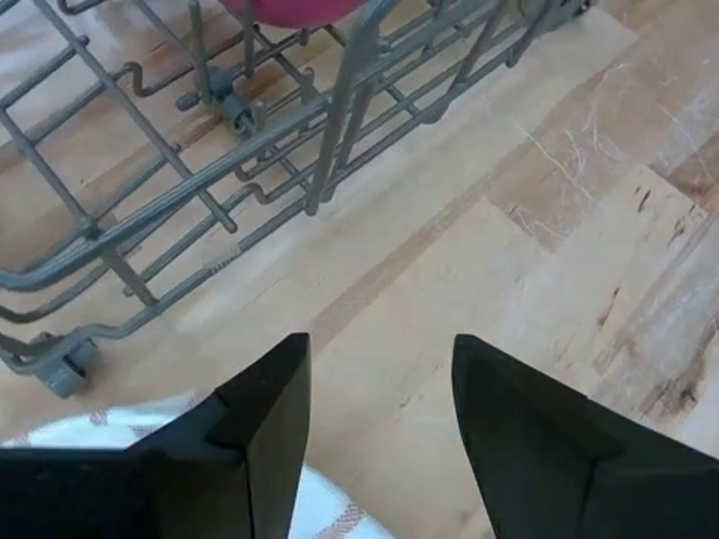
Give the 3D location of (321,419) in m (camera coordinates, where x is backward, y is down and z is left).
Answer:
(-0.196, 0.061, 0.016)

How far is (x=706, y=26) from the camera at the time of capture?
1.079ft

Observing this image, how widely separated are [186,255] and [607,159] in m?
0.23

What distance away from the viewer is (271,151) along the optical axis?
23.5 centimetres

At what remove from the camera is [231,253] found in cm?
21.3

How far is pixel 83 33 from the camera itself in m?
0.24

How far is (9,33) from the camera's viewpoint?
0.24m

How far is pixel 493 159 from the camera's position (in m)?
0.26

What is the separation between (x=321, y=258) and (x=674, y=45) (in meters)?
0.27

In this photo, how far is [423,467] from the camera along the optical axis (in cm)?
19.7

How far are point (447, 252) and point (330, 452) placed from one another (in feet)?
0.35

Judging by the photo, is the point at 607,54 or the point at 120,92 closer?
the point at 120,92

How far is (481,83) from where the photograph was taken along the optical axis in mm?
278

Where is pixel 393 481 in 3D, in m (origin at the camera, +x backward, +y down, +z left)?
(-0.193, 0.084, -0.013)

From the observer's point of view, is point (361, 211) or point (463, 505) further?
point (361, 211)

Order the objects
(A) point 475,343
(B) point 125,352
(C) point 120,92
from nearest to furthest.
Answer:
1. (A) point 475,343
2. (B) point 125,352
3. (C) point 120,92

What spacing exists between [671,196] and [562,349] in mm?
115
